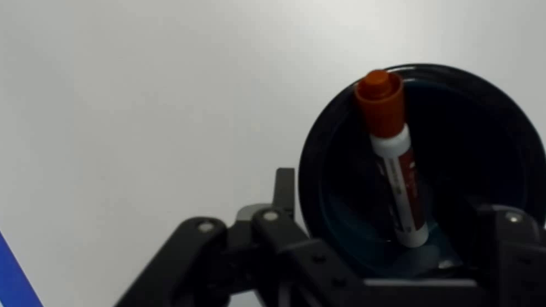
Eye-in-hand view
**If I'm looking through this camera, how far away is pixel x=89, y=190?**
27.8 centimeters

**Is pixel x=238, y=250 more than 8 centimeters from where the picture was taken?**
yep

**Verify: pixel x=82, y=226 has smaller depth from the camera than pixel x=241, y=229.**
nope

**From where this photo was taken, how far away is pixel x=359, y=295?**
8.3 centimeters

